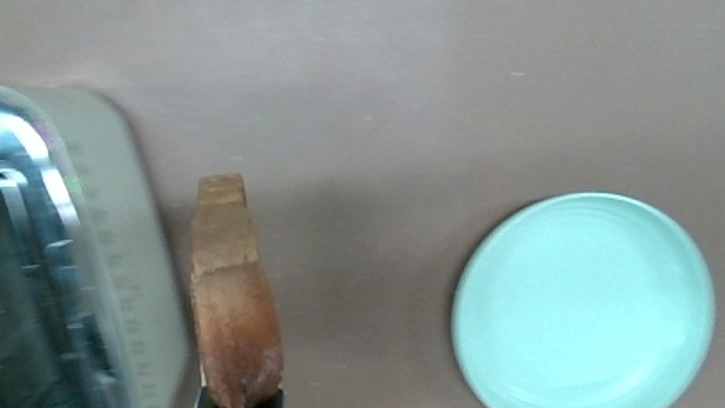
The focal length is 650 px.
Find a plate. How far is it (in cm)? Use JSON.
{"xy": [582, 313], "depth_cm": 51.4}
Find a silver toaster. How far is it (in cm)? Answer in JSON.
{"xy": [14, 189], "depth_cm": 32.2}
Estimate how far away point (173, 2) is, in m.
0.489
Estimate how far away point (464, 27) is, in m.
0.492
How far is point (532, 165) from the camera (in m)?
0.505
